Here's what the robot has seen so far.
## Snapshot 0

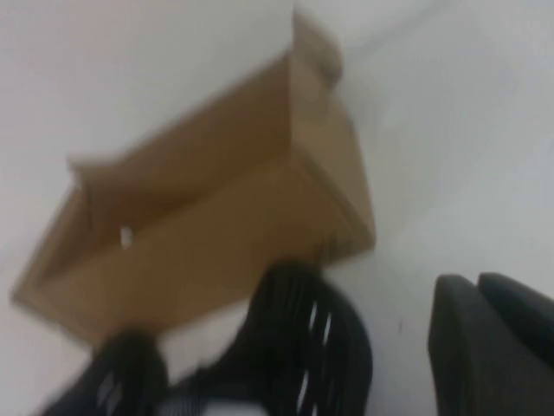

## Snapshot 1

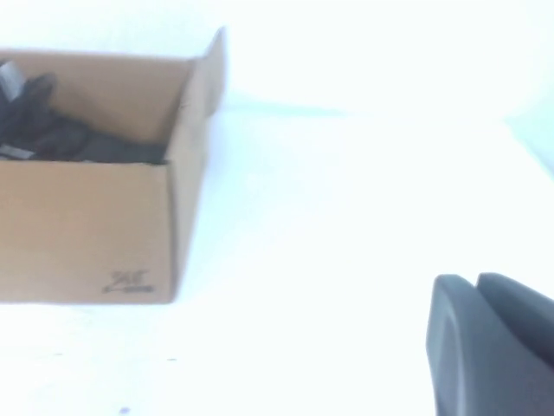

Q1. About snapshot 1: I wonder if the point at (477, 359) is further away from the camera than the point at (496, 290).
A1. no

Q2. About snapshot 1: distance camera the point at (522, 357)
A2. Around 7.0cm.

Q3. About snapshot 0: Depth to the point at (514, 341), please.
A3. It's roughly 7.7cm from the lens.

